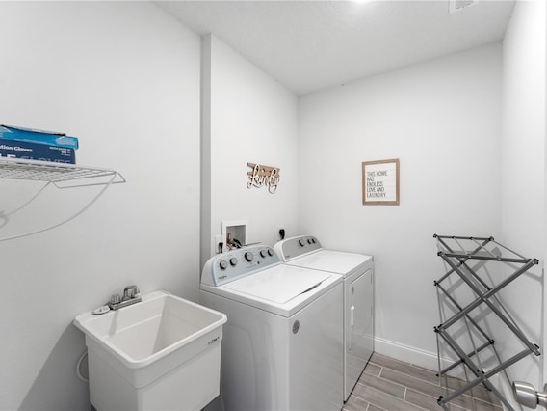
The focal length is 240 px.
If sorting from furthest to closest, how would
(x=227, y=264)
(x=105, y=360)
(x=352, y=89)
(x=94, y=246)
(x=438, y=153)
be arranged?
(x=352, y=89)
(x=438, y=153)
(x=227, y=264)
(x=94, y=246)
(x=105, y=360)

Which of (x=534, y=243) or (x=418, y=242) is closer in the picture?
(x=534, y=243)

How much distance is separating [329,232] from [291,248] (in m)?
0.56

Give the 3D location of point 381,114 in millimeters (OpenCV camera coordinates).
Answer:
(993, -831, 2215)

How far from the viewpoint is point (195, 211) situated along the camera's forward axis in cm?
176

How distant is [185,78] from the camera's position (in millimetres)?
1692

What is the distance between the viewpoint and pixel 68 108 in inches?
46.1

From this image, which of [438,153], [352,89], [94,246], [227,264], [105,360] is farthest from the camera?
[352,89]

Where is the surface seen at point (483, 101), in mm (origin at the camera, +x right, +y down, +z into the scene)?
(1590, -781, 1814)

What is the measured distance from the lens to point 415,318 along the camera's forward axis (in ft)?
6.78

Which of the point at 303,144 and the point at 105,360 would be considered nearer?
the point at 105,360

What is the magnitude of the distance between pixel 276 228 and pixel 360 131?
4.04ft

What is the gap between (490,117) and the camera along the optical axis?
179cm

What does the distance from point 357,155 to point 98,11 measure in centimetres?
208

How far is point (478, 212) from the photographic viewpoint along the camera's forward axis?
1.84 m

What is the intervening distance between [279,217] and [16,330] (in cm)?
186

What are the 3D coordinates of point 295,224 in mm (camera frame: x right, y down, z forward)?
(246, 208, 2716)

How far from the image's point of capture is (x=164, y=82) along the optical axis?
61.7 inches

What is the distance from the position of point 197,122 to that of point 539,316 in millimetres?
2160

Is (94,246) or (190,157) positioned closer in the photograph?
(94,246)

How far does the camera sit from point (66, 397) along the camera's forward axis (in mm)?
1168

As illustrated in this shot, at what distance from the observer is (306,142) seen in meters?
2.70

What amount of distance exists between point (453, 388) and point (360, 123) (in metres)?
2.27
